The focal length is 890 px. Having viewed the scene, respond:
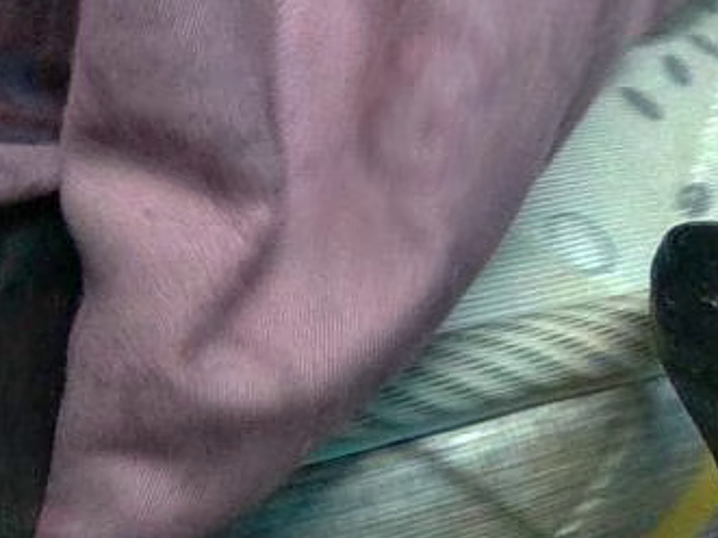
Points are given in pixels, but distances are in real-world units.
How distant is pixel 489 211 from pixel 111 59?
0.127 ft

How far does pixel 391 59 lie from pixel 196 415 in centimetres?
3.7

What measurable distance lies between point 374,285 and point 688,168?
71 millimetres

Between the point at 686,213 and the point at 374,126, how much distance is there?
6.3 cm

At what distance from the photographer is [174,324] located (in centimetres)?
7.5

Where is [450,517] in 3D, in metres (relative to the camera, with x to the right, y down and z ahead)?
(0.010, 0.028, 0.105)

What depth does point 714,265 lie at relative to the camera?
0.092 metres

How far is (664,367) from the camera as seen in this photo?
11.3 cm

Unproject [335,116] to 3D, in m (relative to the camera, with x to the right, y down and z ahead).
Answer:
(-0.002, -0.015, 0.084)

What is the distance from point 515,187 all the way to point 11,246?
49 millimetres

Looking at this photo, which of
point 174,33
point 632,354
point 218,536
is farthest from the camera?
point 632,354

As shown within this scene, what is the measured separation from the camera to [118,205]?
0.246 ft

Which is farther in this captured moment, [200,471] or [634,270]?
[634,270]

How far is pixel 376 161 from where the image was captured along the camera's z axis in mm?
83

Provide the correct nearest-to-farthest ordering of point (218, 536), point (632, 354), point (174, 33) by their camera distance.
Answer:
point (174, 33)
point (218, 536)
point (632, 354)

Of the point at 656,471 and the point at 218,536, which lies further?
the point at 656,471

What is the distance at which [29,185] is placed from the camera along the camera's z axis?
0.076 m

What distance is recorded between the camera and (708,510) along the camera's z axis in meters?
0.122

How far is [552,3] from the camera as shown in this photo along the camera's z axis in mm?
93

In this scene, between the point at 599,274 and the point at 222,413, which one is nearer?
the point at 222,413

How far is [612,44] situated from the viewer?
0.118m

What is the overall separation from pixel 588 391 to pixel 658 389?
1.0cm

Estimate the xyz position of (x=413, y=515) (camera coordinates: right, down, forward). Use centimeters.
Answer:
(0.6, 2.8, 10.4)
